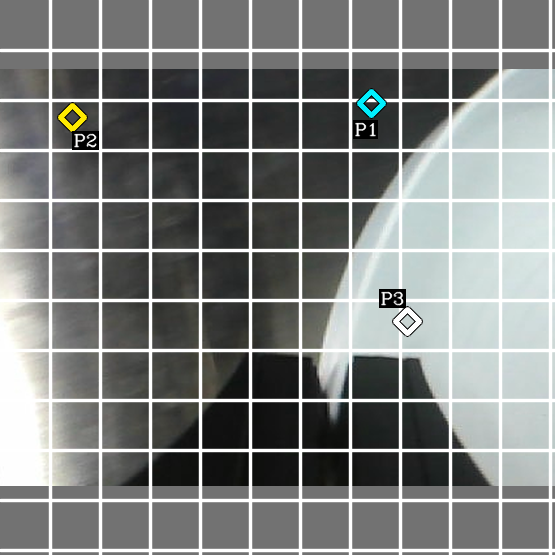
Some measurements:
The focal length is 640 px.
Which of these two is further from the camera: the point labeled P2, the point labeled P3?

The point labeled P2

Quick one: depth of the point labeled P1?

30.9 centimetres

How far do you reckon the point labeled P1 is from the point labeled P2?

14.1 centimetres

